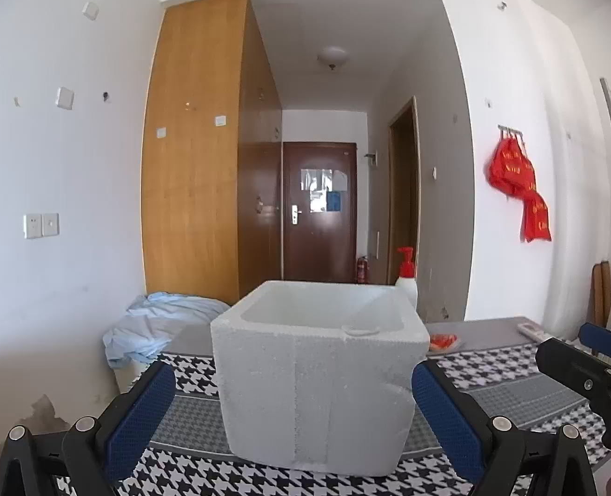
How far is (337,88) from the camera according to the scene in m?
3.069

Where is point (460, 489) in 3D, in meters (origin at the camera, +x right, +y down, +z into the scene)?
(0.160, 0.232, 0.175)

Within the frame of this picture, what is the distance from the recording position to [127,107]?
47.16 inches

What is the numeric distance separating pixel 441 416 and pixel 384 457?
19.2cm

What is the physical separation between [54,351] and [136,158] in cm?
110.8

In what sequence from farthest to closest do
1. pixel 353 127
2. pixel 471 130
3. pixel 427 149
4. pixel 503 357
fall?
pixel 353 127
pixel 427 149
pixel 471 130
pixel 503 357

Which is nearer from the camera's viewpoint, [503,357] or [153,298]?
[503,357]

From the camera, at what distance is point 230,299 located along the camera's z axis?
151.5 cm

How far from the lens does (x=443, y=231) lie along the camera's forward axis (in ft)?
5.676

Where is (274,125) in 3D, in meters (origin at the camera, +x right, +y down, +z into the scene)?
(-0.330, -1.385, 2.993)

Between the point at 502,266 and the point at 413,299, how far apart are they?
4.345ft

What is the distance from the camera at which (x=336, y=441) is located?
0.212 m

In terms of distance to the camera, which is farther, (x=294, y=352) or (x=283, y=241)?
(x=283, y=241)

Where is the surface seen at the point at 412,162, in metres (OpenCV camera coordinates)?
(1.045, -0.855, 2.600)

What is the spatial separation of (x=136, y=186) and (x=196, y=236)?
1.543 ft

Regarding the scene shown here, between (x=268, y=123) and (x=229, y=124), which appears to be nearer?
(x=229, y=124)

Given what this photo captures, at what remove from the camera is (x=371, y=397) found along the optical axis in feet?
0.663

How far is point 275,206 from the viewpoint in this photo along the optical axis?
10.667ft

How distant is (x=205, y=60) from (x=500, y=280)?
6.979ft

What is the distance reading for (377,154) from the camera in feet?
11.126

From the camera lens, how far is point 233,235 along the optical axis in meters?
1.475

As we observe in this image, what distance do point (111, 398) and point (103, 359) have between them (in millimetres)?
212

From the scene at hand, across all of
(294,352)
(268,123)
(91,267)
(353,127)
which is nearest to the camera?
(294,352)
